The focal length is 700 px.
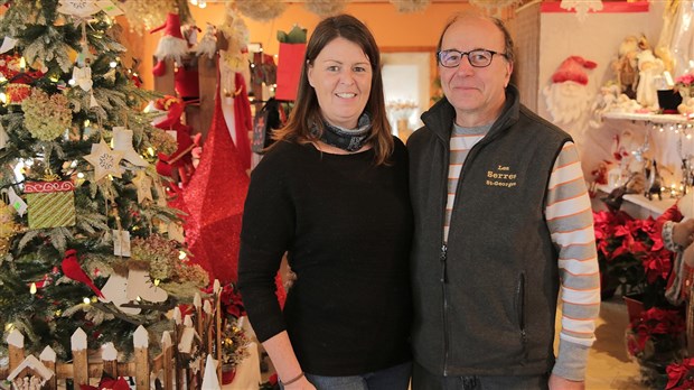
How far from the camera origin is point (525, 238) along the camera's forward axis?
1.60 meters

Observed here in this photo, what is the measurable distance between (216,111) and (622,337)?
113 inches

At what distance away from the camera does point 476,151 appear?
1.65 meters

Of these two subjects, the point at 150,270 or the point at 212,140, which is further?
the point at 212,140

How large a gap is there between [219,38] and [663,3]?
10.5 ft

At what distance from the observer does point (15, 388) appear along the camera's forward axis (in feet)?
6.43

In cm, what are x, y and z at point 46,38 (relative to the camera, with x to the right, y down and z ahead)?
(-94, -49, 219)

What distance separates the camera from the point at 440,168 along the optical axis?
66.7 inches

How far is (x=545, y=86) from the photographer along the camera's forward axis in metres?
5.55

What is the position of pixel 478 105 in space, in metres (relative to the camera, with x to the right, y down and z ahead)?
(0.31, -0.21, 1.67)

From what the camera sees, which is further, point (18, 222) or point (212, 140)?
point (212, 140)

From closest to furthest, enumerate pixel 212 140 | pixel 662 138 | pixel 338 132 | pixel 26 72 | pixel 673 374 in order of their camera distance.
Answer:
pixel 338 132 → pixel 26 72 → pixel 673 374 → pixel 212 140 → pixel 662 138

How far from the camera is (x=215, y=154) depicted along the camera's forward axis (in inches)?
146

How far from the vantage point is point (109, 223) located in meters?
2.35

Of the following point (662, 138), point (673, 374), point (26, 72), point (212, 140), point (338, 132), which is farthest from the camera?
point (662, 138)

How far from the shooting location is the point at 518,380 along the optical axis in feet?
5.47

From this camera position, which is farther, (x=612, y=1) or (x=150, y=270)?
(x=612, y=1)

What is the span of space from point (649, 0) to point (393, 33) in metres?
4.42

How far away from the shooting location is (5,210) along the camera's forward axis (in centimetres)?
221

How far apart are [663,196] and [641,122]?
2.86 ft

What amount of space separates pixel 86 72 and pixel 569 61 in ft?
13.6

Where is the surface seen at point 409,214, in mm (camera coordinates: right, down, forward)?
(153, 48, 1724)

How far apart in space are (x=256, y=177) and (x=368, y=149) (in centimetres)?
30
